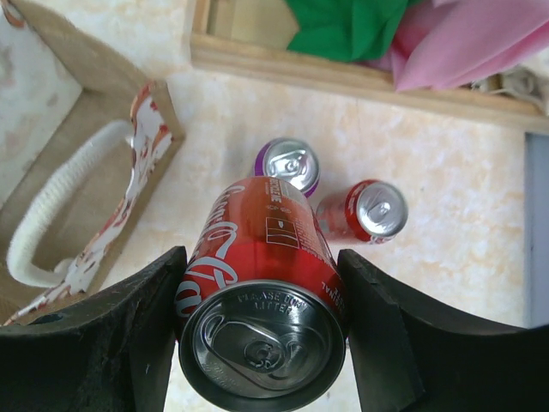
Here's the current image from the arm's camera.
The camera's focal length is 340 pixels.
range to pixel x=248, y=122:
0.425 m.
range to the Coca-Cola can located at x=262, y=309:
0.101 m.
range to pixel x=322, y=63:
0.394 m.
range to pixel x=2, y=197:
0.348 m.
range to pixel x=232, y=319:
0.101 m.
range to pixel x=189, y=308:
0.106 m.
